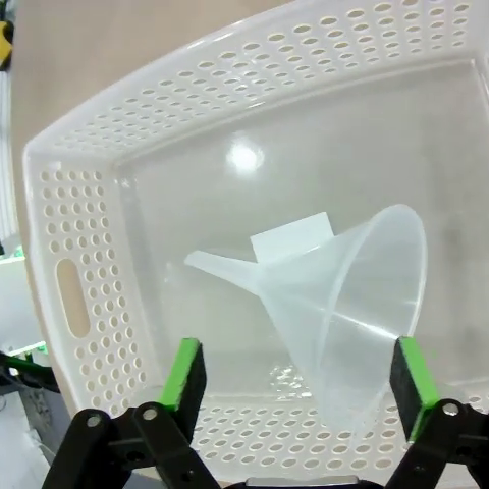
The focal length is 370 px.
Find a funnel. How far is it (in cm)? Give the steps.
Pixel: (336, 346)
Opposite edges: (282, 338), (419, 218)
Size in pixels = √((419 - 282)² + (338 - 218)²) = 182 px
Physical size ≈ 10.8 cm
Depth = focal length · physical size / size in pixels = 370 · 10.8 / 182 = 22.0 cm
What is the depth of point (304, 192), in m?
0.22
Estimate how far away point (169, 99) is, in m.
0.18
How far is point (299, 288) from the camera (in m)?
0.21
